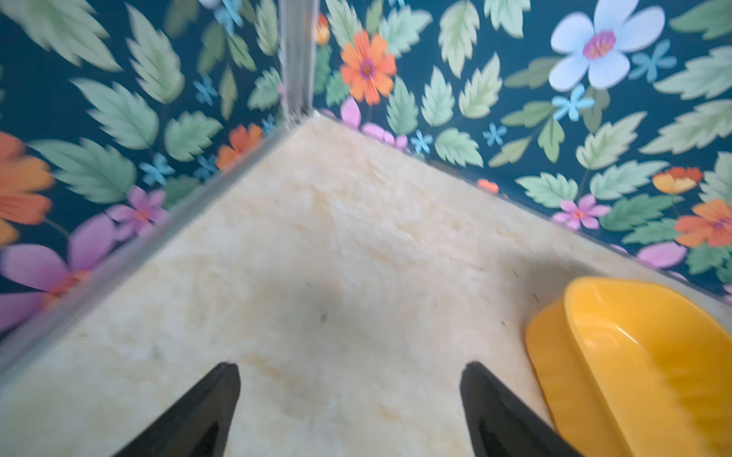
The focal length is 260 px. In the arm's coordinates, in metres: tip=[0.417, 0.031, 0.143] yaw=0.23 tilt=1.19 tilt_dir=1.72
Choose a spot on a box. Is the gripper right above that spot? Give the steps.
Box: at (634, 356)
Where the gripper would land: (322, 419)
Gap right in the picture: about 0.326 m
Gap up in the picture: about 0.056 m
Picture right, in the arm's axes = (cos(yaw), sin(yaw)) = (cos(0.23), sin(0.23)) = (0.974, 0.228)
Picture up, in the arm's axes = (-sin(yaw), cos(yaw)) = (-0.228, 0.974)
Move = gap right * picture right + gap up * picture up = 0.326 * (0.974, 0.228) + 0.056 * (-0.228, 0.974) = (0.305, 0.129) m
New position = tip + move = (0.417, 0.031) + (0.305, 0.129) = (0.722, 0.160) m
Length of the move = sqrt(0.305^2 + 0.129^2) = 0.331 m
Lined up (within 0.02 m)? 0.331 >= 0.02, so no
